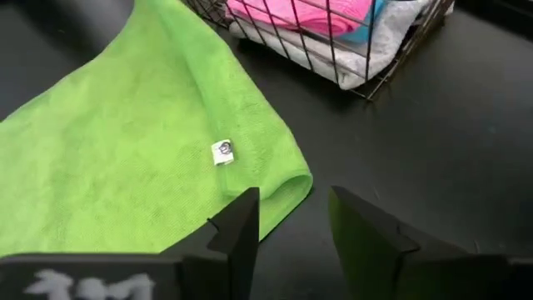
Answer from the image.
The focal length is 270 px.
Q: Please state where the small white tag is relative to the camera as three numbers (x, y, z) in centimetres, using axes x right, y down, z forward.
A: -4.0, -0.3, 23.3
